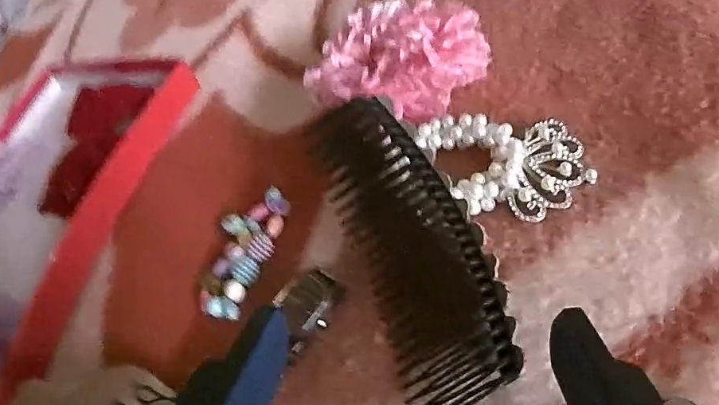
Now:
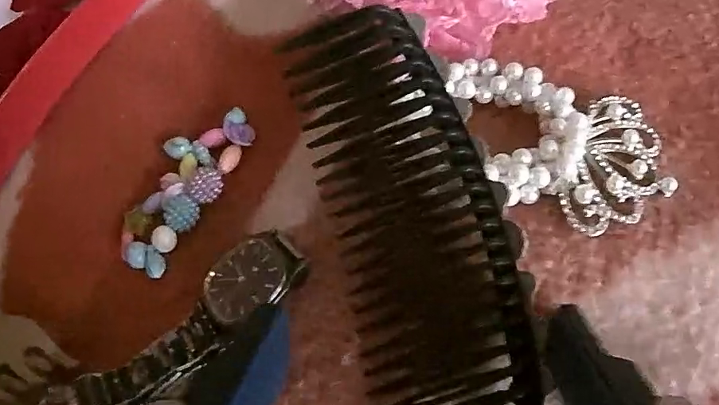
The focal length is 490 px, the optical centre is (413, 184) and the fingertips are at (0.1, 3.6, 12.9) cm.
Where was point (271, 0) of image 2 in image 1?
[284, 101]
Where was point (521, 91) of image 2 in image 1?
[473, 133]
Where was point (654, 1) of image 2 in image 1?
[572, 38]
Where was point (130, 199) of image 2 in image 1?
[201, 267]
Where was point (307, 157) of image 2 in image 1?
[331, 210]
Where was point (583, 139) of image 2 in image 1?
[520, 157]
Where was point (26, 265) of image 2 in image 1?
[122, 329]
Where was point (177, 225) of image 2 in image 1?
[243, 279]
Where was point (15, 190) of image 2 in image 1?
[104, 276]
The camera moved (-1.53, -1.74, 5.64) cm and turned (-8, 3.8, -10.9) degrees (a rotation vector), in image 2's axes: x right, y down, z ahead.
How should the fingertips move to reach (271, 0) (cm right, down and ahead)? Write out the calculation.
Match in image 1: (284, 101)
Lens distortion: too large to triangulate
Depth by eye: about 21.3 cm
Right of the camera: about -6.7 cm
Down from the camera: about -8.7 cm
From the fingertips = (right, down, depth) - fingertips = (-6.7, -8.7, 21.3) - (0.1, 3.6, 12.9) = (-6.8, -12.3, 8.4) cm
If I closed now, would that point be between the fingertips? no
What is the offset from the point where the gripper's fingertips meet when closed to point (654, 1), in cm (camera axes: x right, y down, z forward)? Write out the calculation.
Match in image 1: (572, 38)
Lens distortion: too large to triangulate
Depth by eye: about 16.7 cm
Right of the camera: about 9.5 cm
Down from the camera: about -7.2 cm
From the fingertips = (right, down, depth) - fingertips = (9.5, -7.2, 16.7) - (0.1, 3.6, 12.9) = (9.4, -10.8, 3.8) cm
If I closed now, would that point be between the fingertips? no
